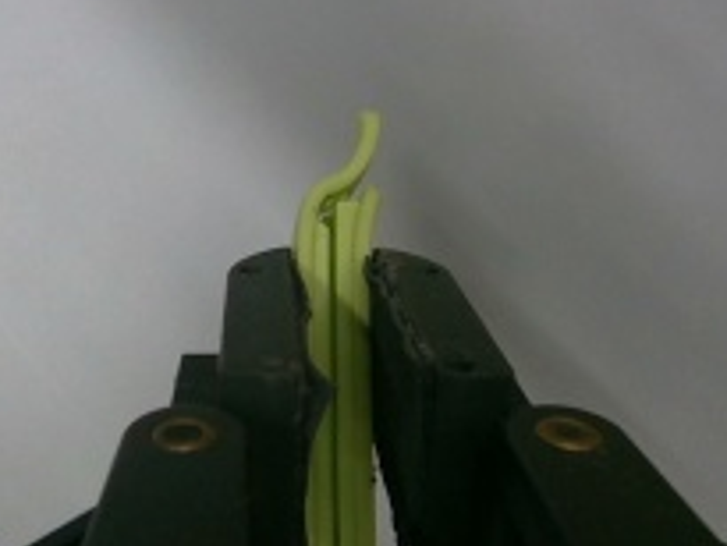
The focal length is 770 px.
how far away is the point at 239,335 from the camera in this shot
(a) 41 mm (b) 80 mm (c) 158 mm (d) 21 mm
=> (b)
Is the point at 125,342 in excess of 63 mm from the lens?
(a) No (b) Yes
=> (b)
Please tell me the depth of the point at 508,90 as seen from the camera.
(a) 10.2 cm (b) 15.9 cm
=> (b)
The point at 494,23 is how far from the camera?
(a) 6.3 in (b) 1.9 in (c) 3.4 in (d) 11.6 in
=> (a)
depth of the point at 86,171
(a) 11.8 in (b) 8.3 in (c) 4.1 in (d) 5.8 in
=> (d)
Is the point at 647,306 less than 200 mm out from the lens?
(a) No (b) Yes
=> (b)
